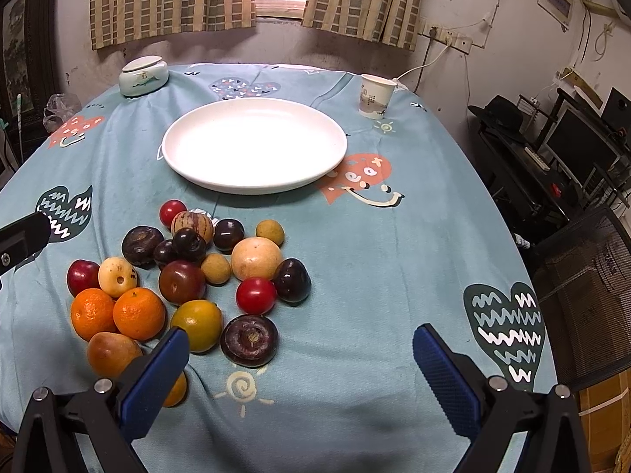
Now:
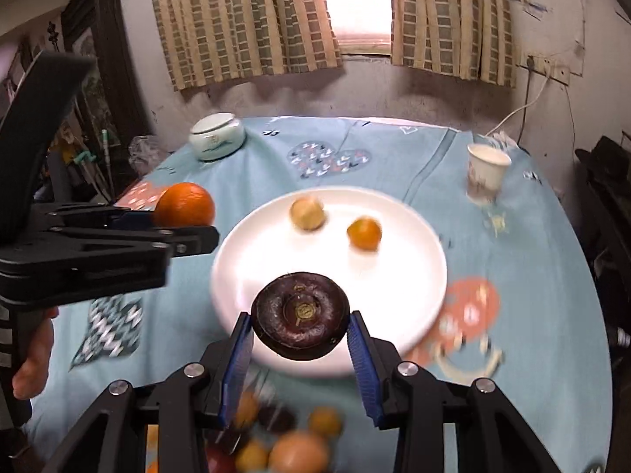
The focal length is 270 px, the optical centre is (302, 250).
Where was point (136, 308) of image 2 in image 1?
[84, 197]
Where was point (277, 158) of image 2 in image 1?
[200, 88]
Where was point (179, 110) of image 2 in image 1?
[92, 70]
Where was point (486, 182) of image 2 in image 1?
[376, 98]
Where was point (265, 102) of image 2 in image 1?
[175, 60]
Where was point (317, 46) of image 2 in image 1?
[236, 7]
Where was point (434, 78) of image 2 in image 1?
[338, 40]
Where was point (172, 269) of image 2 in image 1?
[116, 163]
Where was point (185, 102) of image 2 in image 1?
[100, 61]
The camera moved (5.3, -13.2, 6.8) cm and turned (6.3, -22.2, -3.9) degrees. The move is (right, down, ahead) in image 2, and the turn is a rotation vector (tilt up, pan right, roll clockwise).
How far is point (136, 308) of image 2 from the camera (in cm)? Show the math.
In image 1: (84, 197)
Lens distortion: too large to triangulate
Depth ≈ 30.9 cm
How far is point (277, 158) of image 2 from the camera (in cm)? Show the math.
In image 1: (200, 88)
Lens distortion: too large to triangulate
Depth ≈ 51.2 cm
